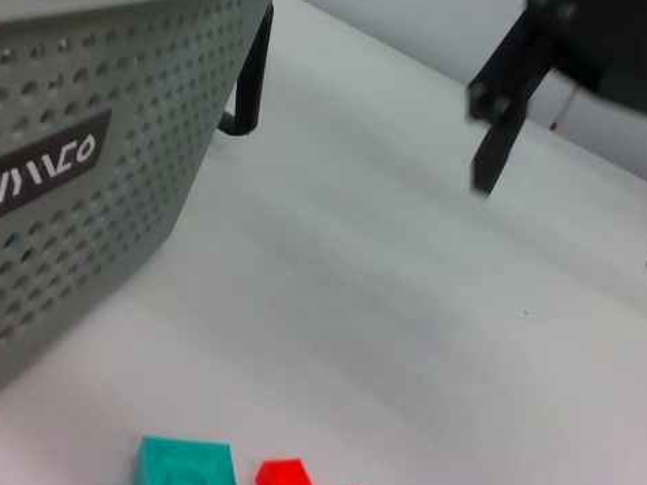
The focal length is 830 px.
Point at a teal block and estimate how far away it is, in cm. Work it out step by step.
Position in the image: (173, 466)
Edges: (138, 465), (232, 465)
Size in the image = 232 - 138 = 94 px
Real size ≈ 3.1 cm
Distance = focal length * real size / size in the image = 830 * 3.1 / 94 = 27.4 cm
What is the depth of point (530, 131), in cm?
82.8
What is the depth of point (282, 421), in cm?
32.9
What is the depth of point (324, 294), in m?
0.42
